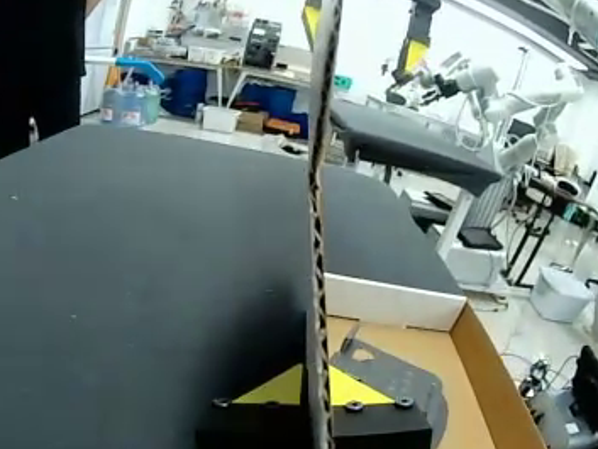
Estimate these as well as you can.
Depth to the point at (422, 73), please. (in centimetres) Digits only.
197.4

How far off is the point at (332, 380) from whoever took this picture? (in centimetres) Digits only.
9.7

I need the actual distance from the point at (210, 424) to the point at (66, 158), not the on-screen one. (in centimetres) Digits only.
54.8

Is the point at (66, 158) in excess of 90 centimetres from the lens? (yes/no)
no

